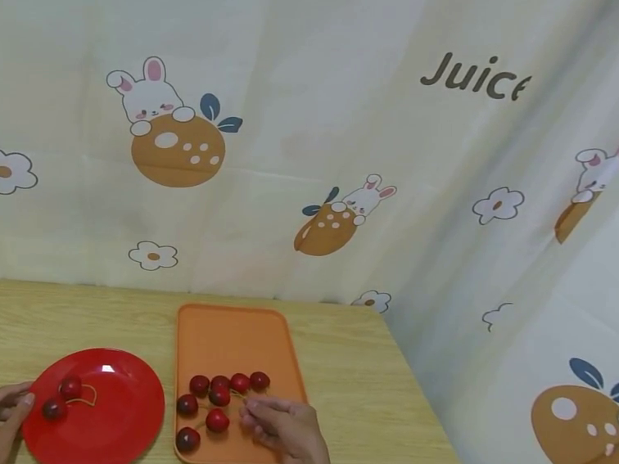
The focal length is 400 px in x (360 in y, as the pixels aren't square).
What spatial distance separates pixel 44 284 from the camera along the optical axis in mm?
698

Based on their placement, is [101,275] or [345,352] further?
[345,352]

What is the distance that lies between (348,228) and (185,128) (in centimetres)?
39.0

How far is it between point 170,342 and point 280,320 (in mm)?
229

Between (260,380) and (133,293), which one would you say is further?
(133,293)

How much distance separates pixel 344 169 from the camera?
0.693m

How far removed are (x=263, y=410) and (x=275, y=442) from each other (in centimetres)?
6.3

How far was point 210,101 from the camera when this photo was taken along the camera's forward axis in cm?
50.0

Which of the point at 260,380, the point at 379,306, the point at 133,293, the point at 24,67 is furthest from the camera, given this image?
the point at 379,306

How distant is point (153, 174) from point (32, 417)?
0.412m

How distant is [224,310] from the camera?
0.796 metres

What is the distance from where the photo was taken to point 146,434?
0.561 m

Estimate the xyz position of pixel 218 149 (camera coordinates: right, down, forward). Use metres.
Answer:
(-0.127, -0.131, 0.554)

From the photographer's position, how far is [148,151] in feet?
1.711

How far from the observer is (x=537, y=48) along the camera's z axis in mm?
646

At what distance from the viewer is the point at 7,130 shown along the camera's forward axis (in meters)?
0.449

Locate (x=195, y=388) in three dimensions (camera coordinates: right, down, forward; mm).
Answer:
(-177, 275, 627)

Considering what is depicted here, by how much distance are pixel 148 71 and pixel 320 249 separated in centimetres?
49.3

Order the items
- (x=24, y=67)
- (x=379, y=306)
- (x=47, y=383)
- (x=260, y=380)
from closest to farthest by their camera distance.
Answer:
(x=24, y=67), (x=47, y=383), (x=260, y=380), (x=379, y=306)

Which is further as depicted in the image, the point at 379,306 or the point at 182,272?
the point at 379,306

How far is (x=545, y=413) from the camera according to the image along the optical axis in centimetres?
64.2

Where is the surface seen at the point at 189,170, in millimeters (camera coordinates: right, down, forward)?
(-173, -99, 565)

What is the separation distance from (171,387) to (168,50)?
1.786ft
